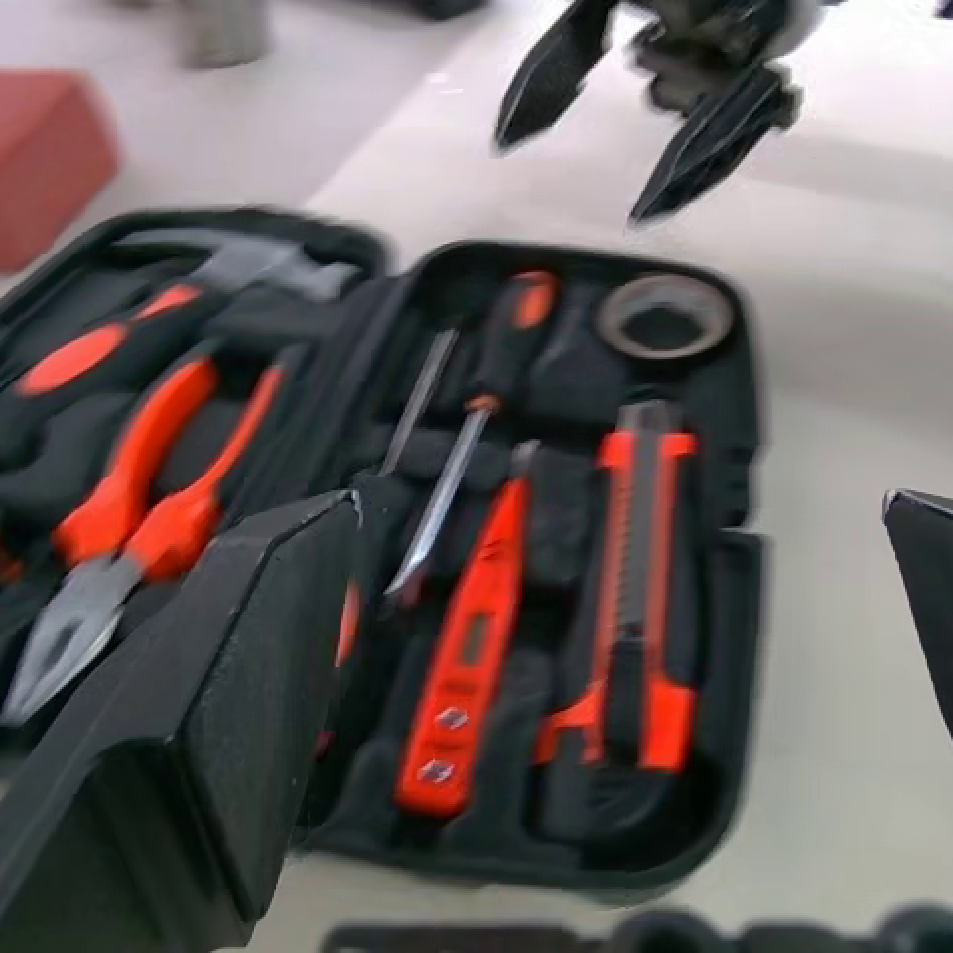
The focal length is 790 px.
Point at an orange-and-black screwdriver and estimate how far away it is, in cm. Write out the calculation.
Pixel: (630, 654)
Opposite edges: (579, 613), (697, 637)
Apparent size = sqrt((697 - 579)**2 + (637 - 613)**2) = 120 px
Physical size ~ 3.4 cm
Distance from the camera = focal length * physical size / apparent size = 790 * 3.4 / 120 = 22.4 cm
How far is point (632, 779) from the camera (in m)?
0.196
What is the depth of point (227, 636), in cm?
6.6
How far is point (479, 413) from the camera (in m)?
0.275
